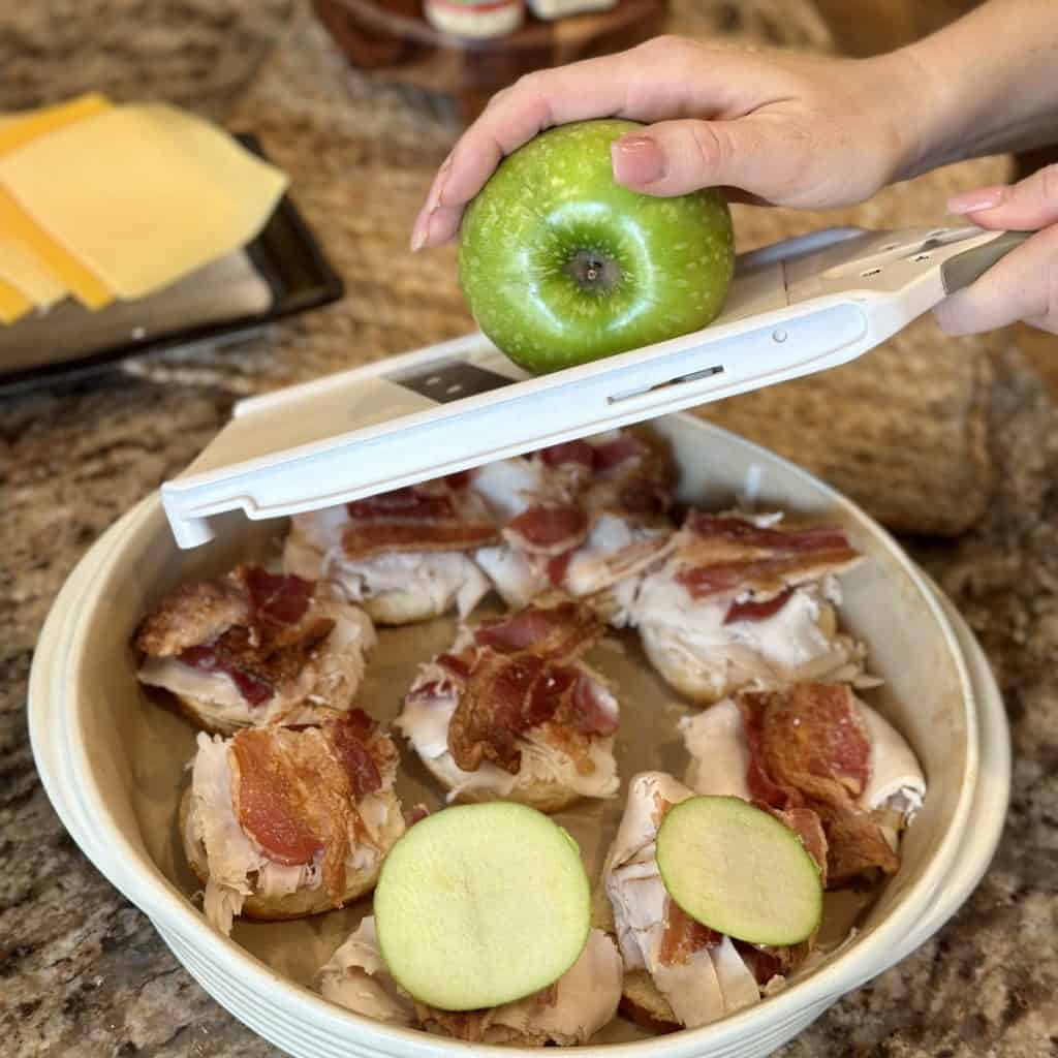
Q: Grasp planning: width of the green apple?
A: 7.7 centimetres
Q: How long is the slider sandwich near <255, 650> in actual size?
A: 7.5 centimetres
Q: How far is the green apple from me, looking through this camera?
A: 53.0 centimetres
Q: The slider sandwich near <255, 650> vs the white mandoline slicer near <568, 405>, which is nearer the lens?
A: the white mandoline slicer
